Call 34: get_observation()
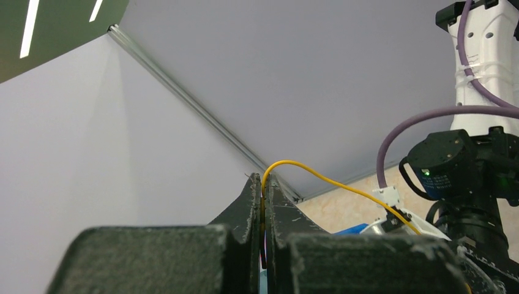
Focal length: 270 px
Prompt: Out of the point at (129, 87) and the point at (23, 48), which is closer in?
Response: The point at (129, 87)

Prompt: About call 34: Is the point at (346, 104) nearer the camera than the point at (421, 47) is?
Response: Nope

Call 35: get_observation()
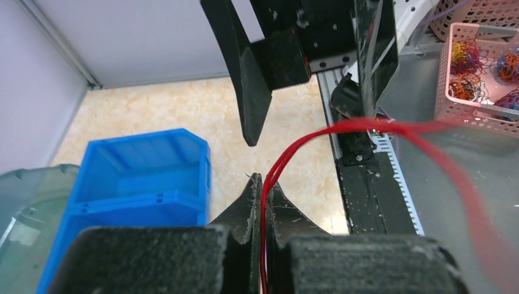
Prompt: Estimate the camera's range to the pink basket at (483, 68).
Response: ~26.7 inches

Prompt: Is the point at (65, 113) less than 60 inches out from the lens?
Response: Yep

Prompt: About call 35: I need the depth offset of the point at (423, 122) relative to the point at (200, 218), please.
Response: ~5.4 inches

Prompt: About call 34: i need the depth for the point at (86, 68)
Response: ~30.8 inches

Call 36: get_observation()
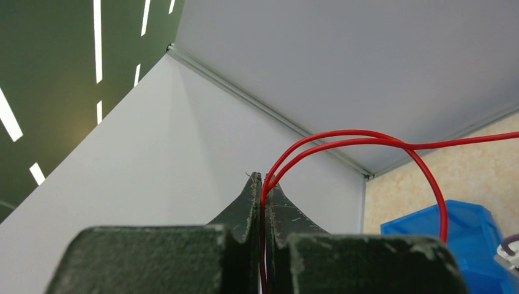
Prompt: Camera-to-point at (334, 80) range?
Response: ~34.4 inches

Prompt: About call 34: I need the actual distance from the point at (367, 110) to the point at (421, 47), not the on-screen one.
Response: ~8.8 inches

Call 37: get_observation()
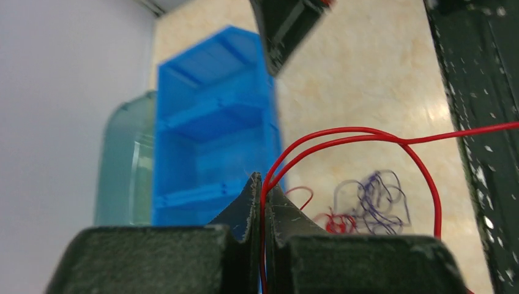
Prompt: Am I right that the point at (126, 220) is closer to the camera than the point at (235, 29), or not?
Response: Nope

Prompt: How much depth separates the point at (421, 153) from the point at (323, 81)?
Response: ~4.3 inches

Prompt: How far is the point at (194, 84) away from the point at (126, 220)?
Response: ~15.2 inches

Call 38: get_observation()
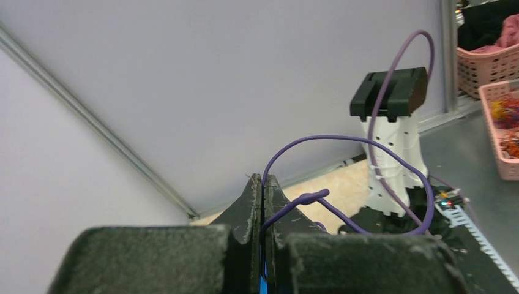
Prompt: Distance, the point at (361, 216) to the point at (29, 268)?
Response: ~26.3 inches

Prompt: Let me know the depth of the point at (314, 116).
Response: ~33.6 inches

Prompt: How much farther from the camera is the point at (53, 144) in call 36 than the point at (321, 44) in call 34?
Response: 78.3 inches

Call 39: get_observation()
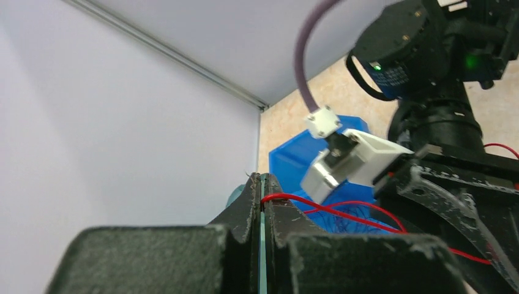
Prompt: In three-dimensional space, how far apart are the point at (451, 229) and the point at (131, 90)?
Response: ~31.4 inches

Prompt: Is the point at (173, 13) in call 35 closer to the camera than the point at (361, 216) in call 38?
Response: Nope

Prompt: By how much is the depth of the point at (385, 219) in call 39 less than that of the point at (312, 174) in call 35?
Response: 14.7 inches

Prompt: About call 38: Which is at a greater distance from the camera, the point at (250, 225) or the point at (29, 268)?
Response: The point at (29, 268)

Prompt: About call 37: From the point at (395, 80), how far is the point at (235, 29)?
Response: ~11.8 inches

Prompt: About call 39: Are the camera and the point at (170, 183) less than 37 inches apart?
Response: Yep

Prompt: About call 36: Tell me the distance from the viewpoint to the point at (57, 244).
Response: ~23.1 inches

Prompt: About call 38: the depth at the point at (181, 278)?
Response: ~1.2 inches

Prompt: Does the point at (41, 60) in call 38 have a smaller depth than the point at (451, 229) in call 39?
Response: Nope

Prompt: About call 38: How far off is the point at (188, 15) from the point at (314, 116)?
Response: ~18.3 inches

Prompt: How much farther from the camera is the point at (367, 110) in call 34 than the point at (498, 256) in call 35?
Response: 14.9 inches

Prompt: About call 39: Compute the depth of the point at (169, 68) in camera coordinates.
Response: ~34.4 inches

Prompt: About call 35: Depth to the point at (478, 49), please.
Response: ~26.9 inches

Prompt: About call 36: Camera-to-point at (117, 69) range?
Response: ~123.4 inches

